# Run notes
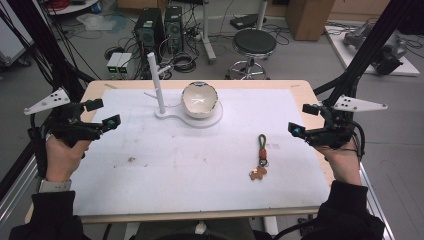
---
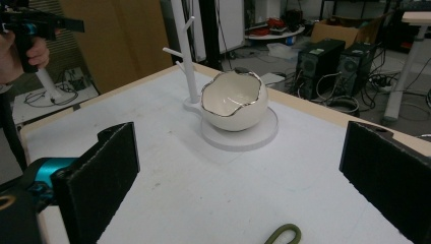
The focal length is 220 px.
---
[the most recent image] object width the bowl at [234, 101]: 5.1 inches
